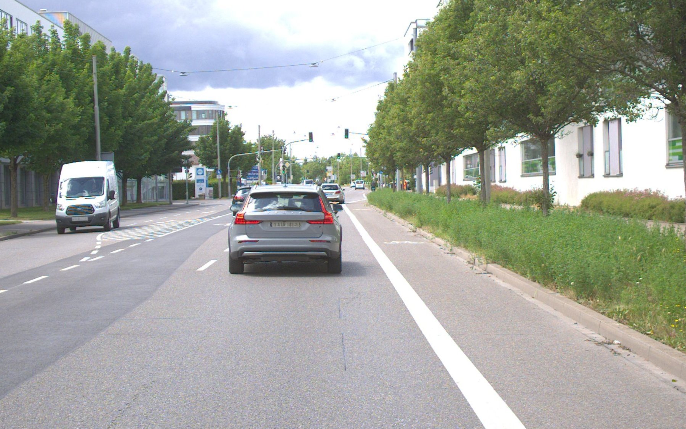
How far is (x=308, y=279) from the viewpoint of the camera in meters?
20.4

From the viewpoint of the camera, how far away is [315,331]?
13.3 metres

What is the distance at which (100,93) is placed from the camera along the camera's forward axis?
7843cm

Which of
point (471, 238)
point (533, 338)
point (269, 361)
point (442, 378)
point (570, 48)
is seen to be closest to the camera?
point (442, 378)

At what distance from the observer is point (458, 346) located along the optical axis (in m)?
12.2

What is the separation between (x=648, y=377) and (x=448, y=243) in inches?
836

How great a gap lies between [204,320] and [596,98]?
54.1ft

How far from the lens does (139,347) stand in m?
12.1

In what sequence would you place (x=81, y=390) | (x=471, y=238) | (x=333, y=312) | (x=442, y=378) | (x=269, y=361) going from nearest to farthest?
(x=81, y=390) < (x=442, y=378) < (x=269, y=361) < (x=333, y=312) < (x=471, y=238)

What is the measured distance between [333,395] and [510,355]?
259cm

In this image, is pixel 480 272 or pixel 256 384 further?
pixel 480 272

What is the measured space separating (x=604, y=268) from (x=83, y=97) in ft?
193

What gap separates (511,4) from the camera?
26852 millimetres

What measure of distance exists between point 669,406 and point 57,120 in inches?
2008

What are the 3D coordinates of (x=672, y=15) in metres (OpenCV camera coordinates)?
(4.10, -2.45, 16.23)

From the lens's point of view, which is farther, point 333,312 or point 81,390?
point 333,312

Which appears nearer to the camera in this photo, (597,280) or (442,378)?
(442,378)

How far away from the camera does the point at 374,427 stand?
8.15 m

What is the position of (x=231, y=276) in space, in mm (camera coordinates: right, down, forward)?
(-1826, 1006, 21260)

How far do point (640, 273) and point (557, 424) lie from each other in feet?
24.6

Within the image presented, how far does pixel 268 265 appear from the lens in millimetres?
20946

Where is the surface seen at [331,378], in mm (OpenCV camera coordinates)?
(-93, 1261, 10113)

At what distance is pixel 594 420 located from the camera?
8.44 metres
